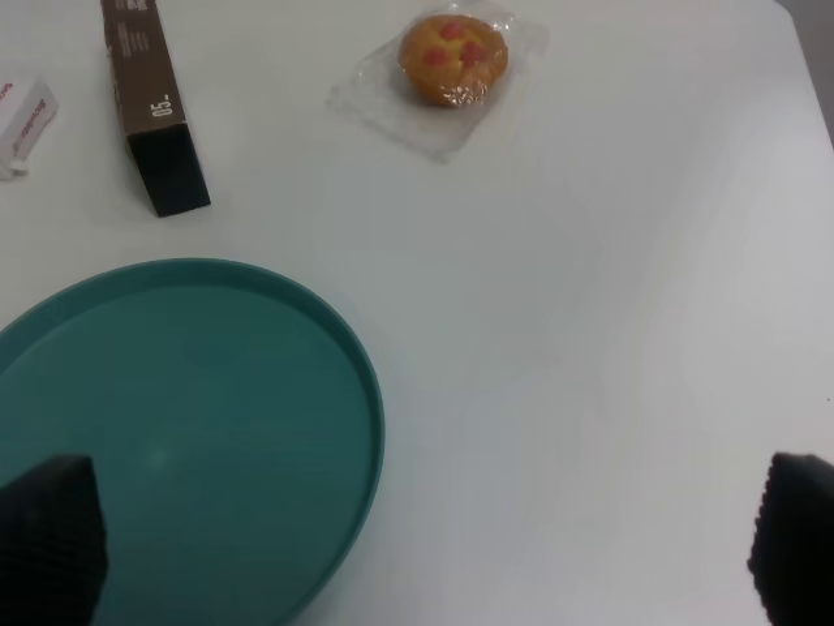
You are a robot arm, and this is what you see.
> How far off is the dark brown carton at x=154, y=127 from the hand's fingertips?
About 37.9 cm from the dark brown carton at x=154, y=127.
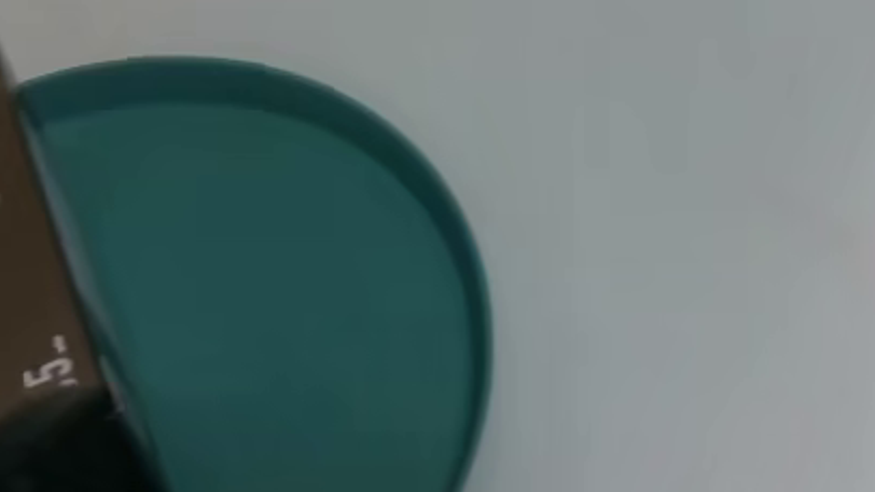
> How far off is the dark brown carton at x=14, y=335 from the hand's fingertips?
About 25.5 cm from the dark brown carton at x=14, y=335.
